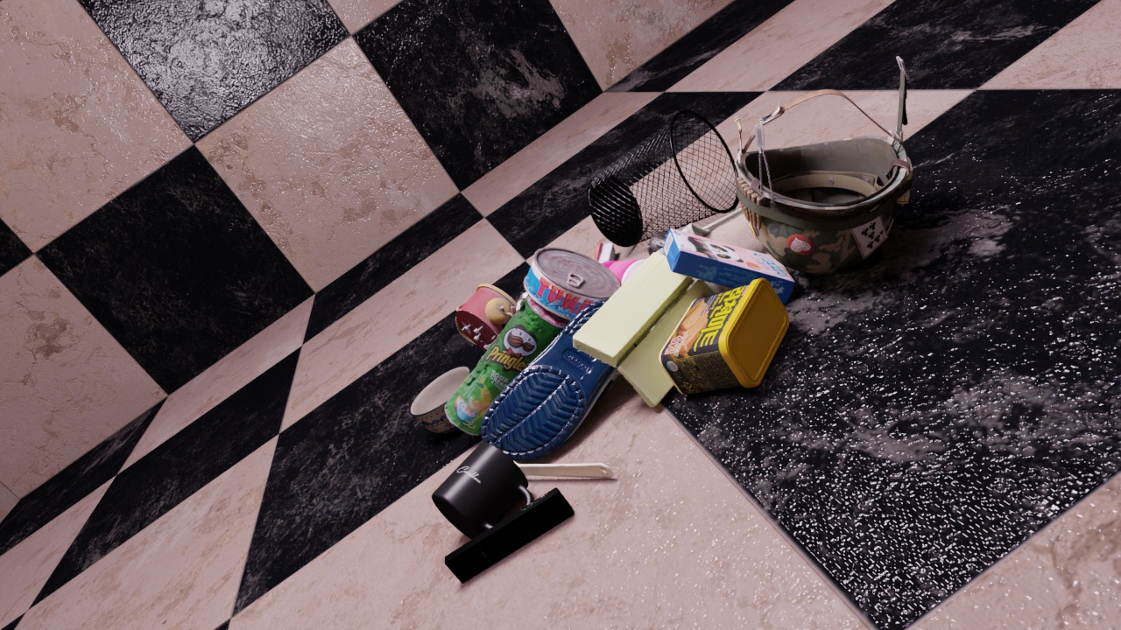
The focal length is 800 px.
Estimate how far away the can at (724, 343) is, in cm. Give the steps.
Edges: (670, 336), (784, 336)
Real size across the line of sight ≈ 13.3 cm
Size in pixels = 784 − 670 = 114 px
Distance = focal length × real size ÷ size in pixels = 800 × 13.3 ÷ 114 = 93.3 cm
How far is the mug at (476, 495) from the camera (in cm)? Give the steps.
Edges: (515, 461), (454, 526)
Real size across the line of sight ≈ 10.5 cm
Size in pixels = √((515 − 454)² + (526 − 461)²) = 89 px
Distance = focal length × real size ÷ size in pixels = 800 × 10.5 ÷ 89 = 94.4 cm
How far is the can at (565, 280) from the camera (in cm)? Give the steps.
Edges: (537, 250), (602, 300)
Real size across the line of sight ≈ 11.4 cm
Size in pixels = √((602 − 537)² + (300 − 250)²) = 82 px
Distance = focal length × real size ÷ size in pixels = 800 × 11.4 ÷ 82 = 111.2 cm
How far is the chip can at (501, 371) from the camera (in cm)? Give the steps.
Edges: (543, 310), (453, 425)
Real size across the line of sight ≈ 20.8 cm
Size in pixels = √((543 − 453)² + (425 − 310)²) = 146 px
Distance = focal length × real size ÷ size in pixels = 800 × 20.8 ÷ 146 = 114.0 cm
